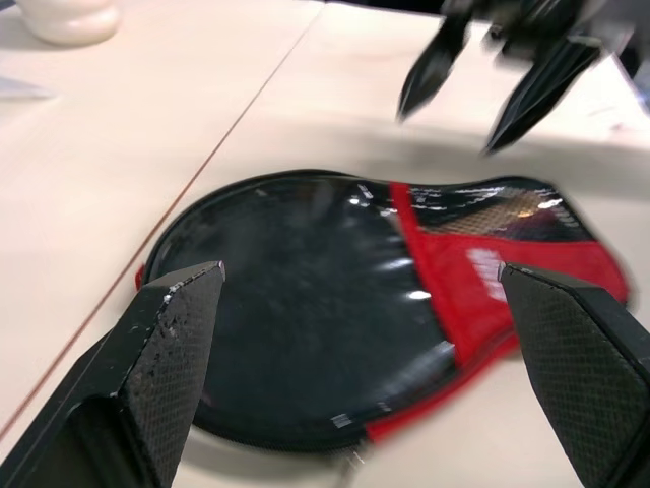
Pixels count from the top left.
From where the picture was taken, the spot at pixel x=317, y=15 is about 57.0 cm away.
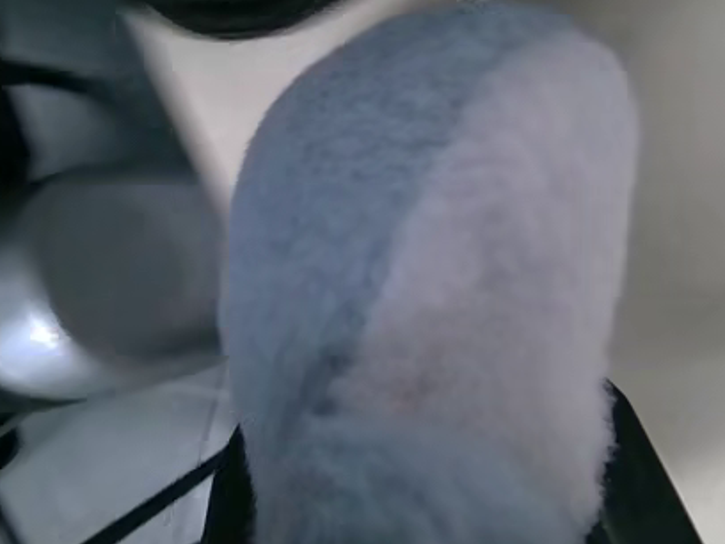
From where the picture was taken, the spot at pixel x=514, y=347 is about 7.9 cm away.
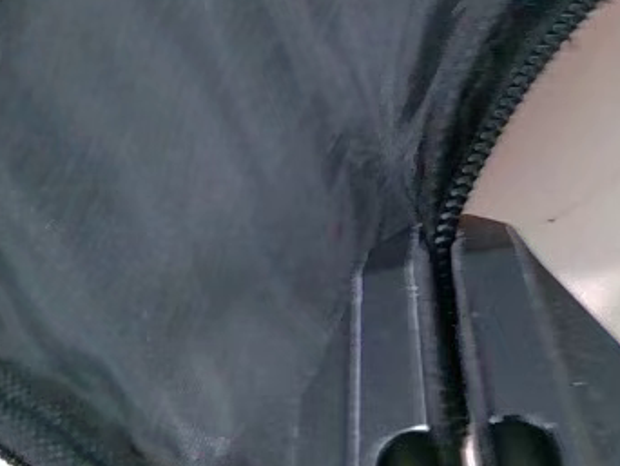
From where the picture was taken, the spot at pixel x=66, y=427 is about 12.6 cm away.
